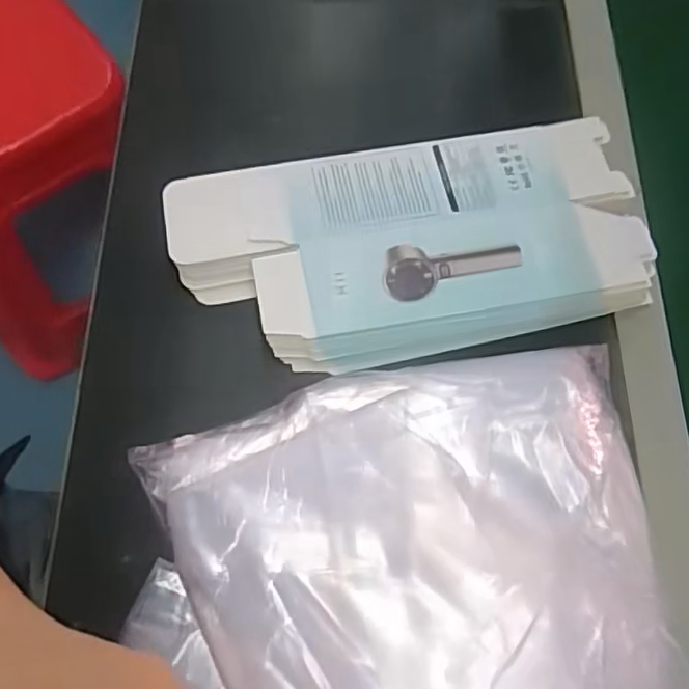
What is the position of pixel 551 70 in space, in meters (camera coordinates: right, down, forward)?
(0.193, -0.255, 0.610)

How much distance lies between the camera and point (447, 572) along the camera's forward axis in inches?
11.87

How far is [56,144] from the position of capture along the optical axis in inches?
28.89

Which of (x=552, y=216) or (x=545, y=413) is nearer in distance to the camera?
(x=545, y=413)

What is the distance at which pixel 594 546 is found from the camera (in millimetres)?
302

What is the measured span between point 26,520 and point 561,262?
1.276 ft

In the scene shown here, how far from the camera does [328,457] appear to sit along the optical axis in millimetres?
316

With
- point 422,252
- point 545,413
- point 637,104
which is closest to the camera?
point 545,413

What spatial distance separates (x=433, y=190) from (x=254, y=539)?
0.220 metres

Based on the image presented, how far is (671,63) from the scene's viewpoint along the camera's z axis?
688 millimetres

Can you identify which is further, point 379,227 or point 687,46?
point 687,46

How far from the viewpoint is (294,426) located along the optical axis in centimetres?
33.3

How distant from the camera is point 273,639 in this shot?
30.0 cm

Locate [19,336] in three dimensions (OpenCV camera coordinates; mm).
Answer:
(-493, -12, 993)

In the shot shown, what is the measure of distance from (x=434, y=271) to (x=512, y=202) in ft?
0.218

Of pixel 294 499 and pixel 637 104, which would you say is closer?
pixel 294 499

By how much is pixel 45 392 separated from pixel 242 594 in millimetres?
874

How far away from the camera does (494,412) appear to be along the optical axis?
0.329m

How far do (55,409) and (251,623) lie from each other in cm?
88.2

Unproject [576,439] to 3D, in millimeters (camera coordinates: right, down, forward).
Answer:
(115, 47, 326)

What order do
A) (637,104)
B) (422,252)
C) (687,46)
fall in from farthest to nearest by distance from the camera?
(637,104)
(687,46)
(422,252)

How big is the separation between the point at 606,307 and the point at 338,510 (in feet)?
0.641

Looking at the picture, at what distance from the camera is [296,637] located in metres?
0.297
